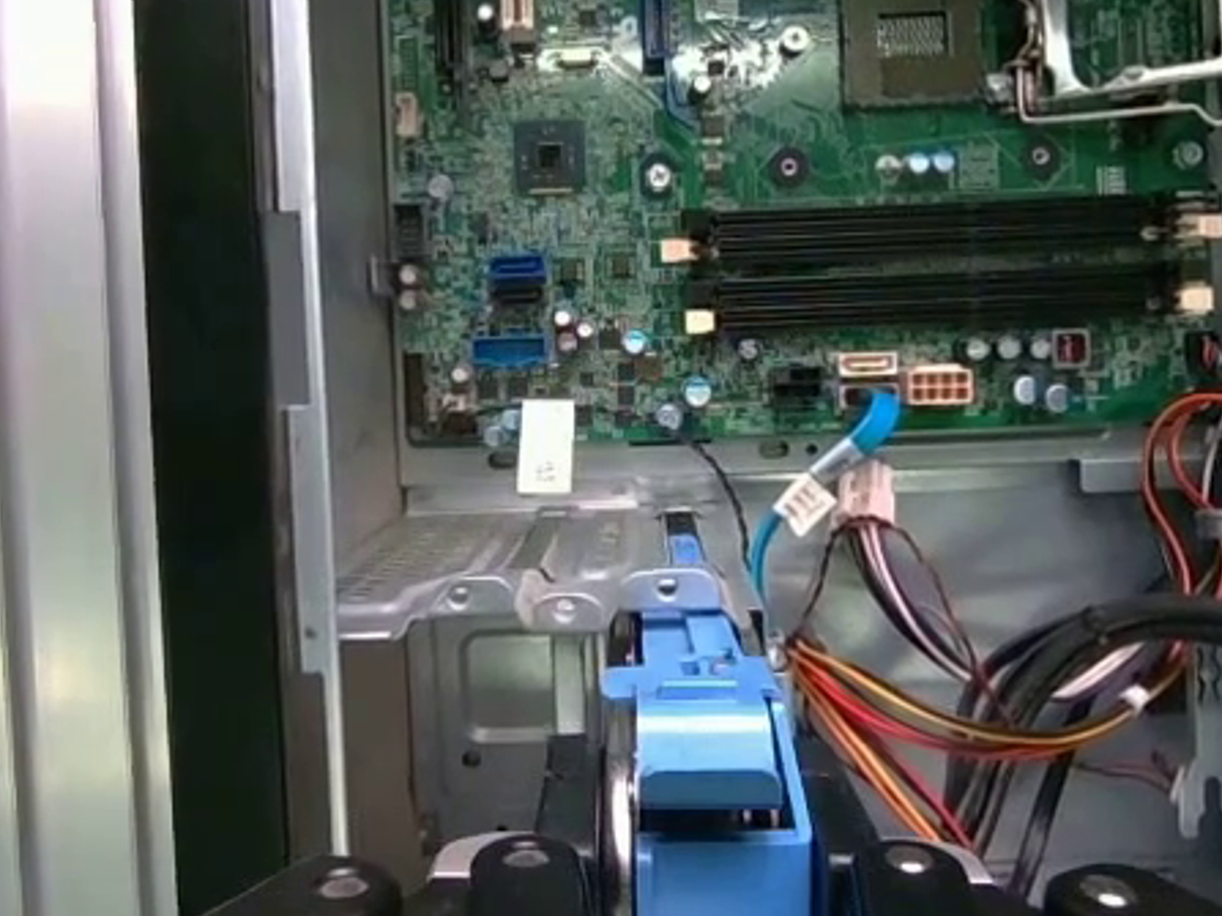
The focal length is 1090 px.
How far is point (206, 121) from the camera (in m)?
0.171
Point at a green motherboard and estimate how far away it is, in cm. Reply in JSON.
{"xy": [734, 23], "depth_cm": 32.4}
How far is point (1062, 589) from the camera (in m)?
0.334
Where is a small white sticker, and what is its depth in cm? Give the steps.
Location: (545, 419)
Opposite edges: (544, 494), (548, 401)
Size in pixels = sqrt((548 - 544)^2 + (494 - 401)^2) = 93 px
Real size: about 2.4 cm
Distance from the camera = focal length * real size / size in pixels = 1090 * 2.4 / 93 = 28.1 cm
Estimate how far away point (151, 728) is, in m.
0.353
